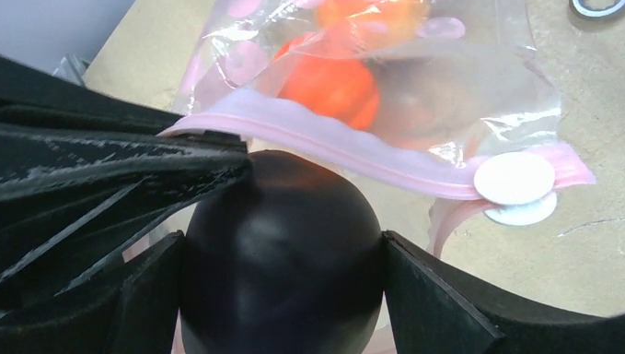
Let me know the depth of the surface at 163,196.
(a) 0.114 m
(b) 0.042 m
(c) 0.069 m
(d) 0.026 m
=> a
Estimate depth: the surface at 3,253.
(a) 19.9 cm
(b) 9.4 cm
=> b
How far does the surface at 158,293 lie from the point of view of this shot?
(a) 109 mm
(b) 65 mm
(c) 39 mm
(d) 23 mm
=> a
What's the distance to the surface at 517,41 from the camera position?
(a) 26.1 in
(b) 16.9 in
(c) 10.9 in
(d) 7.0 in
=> c
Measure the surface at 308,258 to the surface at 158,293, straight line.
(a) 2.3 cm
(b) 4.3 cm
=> b
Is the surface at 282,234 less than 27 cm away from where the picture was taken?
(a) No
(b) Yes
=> b
